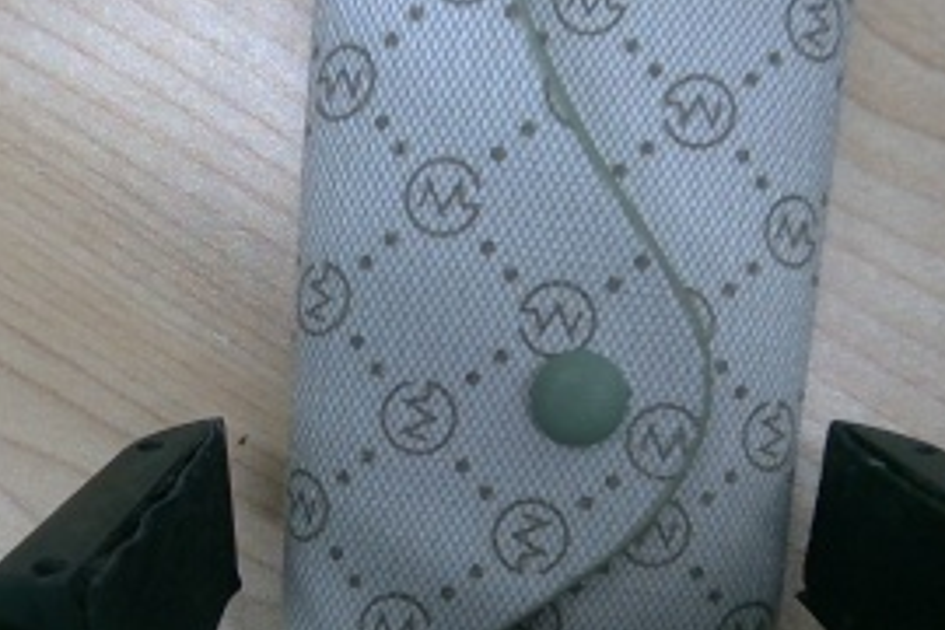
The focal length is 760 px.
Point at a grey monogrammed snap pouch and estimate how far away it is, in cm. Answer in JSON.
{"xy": [572, 141], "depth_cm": 8.1}
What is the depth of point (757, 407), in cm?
9.0
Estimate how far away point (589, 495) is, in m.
0.09
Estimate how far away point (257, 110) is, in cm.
10.6
